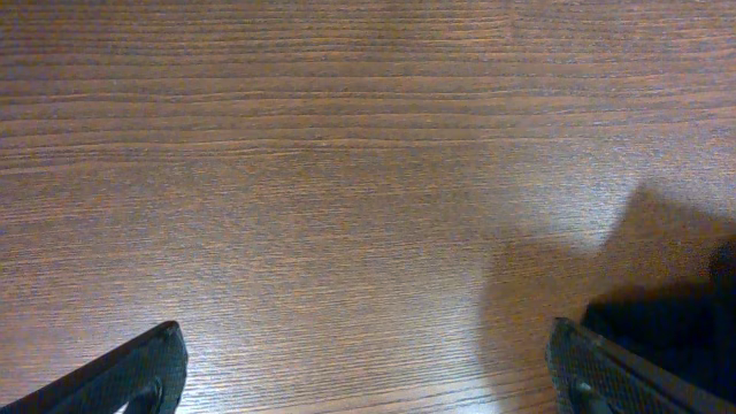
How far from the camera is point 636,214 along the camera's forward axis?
21.2 cm

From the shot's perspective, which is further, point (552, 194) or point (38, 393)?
point (552, 194)

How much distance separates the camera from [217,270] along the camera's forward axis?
0.639ft

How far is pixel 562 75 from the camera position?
0.635 feet

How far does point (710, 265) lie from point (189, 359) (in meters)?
0.308

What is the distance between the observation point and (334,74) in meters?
0.183

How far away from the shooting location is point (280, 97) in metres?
0.182

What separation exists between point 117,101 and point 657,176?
11.27 inches

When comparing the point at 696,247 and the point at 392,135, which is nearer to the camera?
the point at 392,135

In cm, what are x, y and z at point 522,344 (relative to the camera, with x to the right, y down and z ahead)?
(9.1, 8.1, 22.0)

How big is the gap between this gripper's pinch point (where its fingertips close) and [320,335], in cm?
12.0

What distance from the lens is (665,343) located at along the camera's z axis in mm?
224

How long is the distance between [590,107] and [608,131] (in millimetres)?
18

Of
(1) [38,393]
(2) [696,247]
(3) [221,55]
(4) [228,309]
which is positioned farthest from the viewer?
(2) [696,247]

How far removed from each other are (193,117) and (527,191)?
176 mm

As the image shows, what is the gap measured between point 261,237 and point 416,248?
8.2 cm

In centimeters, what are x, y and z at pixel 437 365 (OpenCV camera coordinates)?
(4.0, 9.2, 21.7)

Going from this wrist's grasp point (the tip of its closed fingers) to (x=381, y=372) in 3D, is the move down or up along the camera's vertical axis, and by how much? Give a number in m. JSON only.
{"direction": "down", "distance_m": 0.061}

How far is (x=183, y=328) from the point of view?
0.198 meters

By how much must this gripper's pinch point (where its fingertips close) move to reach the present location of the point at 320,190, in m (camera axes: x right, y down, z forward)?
(-0.024, -0.043, 0.097)

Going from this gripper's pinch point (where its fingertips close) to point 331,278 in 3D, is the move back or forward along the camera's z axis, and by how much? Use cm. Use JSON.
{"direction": "forward", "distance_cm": 10.6}

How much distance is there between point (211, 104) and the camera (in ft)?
0.590

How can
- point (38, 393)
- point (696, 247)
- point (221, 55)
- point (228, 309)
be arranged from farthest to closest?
point (696, 247) → point (228, 309) → point (221, 55) → point (38, 393)

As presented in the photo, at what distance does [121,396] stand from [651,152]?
255mm

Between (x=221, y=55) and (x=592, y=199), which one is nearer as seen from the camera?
(x=221, y=55)

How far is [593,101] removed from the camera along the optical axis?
198 mm

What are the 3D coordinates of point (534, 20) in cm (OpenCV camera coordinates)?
(8.4, -9.5, 18.7)
